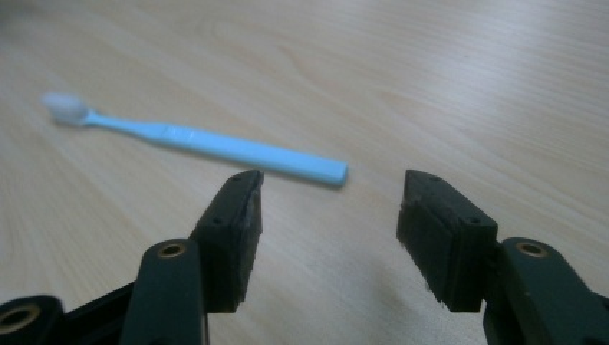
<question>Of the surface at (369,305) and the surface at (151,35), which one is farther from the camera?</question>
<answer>The surface at (151,35)</answer>
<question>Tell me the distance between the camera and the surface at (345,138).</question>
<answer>17.7 cm</answer>
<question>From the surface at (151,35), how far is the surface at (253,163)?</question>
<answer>17.1 cm</answer>
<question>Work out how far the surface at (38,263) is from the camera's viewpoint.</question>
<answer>14.5 cm</answer>
